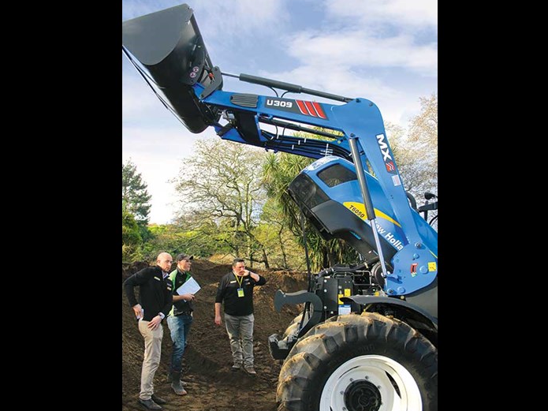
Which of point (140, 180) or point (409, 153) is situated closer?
point (140, 180)

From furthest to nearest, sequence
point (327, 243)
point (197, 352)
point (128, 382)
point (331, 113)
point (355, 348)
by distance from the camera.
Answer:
point (327, 243) > point (197, 352) > point (128, 382) > point (331, 113) > point (355, 348)

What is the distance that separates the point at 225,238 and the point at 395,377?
798 centimetres

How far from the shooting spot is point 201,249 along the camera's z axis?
11284mm

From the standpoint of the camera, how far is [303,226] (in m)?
4.80

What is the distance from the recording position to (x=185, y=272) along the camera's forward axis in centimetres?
632

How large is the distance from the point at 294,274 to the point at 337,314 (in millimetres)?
7049

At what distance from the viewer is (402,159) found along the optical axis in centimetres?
1082

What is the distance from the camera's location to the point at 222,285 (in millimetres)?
7015

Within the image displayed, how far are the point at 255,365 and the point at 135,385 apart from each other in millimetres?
2072

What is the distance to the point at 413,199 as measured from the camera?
4.88 m

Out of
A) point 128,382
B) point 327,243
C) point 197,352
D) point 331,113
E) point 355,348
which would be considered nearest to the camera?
point 355,348

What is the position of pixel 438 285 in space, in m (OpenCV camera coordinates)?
(1.02, 0.50, 2.93)

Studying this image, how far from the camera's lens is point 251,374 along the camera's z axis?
7356mm

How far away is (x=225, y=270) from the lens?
37.4ft

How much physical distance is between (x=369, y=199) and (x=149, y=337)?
308cm

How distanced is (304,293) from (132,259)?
20.7 feet

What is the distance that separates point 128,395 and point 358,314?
3.79m

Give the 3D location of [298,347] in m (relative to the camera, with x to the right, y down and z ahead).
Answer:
(0.18, 1.05, 3.51)

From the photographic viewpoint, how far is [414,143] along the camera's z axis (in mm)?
11657

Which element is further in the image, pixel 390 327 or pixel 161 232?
pixel 161 232

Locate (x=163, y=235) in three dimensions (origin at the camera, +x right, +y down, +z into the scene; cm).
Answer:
(-244, 66, 1051)

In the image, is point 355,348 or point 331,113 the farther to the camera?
point 331,113
